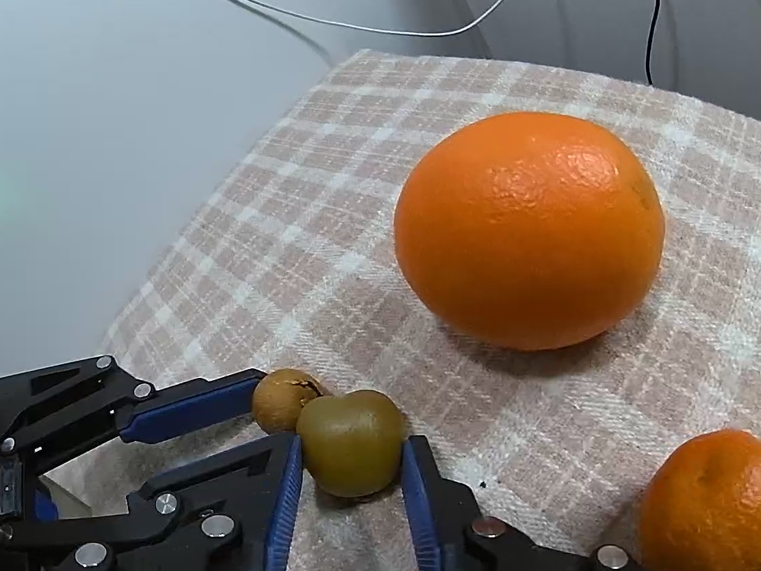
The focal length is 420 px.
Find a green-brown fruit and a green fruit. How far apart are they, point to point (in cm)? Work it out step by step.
Green-brown fruit: pixel (280, 397), depth ≈ 13.8 cm
Green fruit: pixel (352, 434), depth ≈ 11.5 cm
Offset across the image ≈ 2.5 cm
Depth offset = 13.8 - 11.5 = 2.3 cm
Distance = √(offset across the image² + depth offset²) = √(2.5² + 2.3²) = 3.4 cm
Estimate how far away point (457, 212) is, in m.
0.090
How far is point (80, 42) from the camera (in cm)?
18.1
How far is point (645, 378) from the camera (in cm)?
9.6
